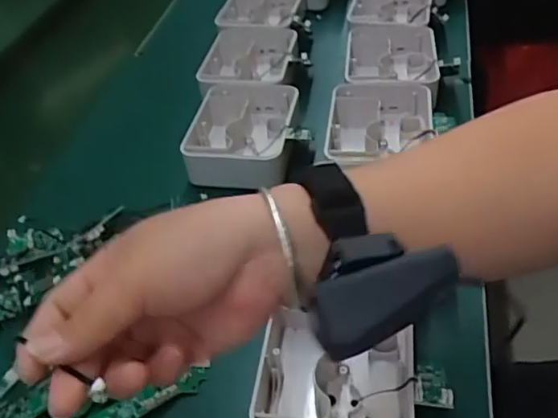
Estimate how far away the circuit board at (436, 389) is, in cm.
35.9
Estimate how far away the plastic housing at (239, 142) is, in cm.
59.4
